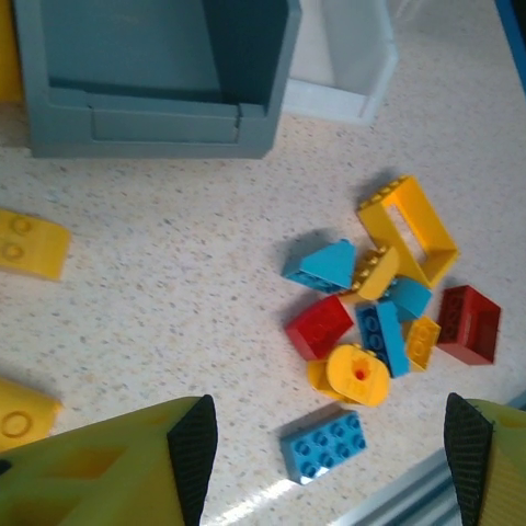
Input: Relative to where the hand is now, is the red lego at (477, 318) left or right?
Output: That's right.
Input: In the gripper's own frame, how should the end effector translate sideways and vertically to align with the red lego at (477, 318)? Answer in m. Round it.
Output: In the end effector's frame, pointing the fingers straight at the red lego at (477, 318) calls for a shift of 0.16 metres right and 0.19 metres down.
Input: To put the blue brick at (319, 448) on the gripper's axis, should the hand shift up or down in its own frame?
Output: Move down.
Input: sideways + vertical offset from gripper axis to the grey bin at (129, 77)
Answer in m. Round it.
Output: It's 0.15 metres left and 0.05 metres up in the gripper's frame.
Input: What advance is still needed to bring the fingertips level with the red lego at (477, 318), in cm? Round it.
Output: 32 centimetres or so.
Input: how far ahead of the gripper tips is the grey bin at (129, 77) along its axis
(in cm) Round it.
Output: It's 27 centimetres.
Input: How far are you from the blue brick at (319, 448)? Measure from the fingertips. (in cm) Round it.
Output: 25 centimetres.
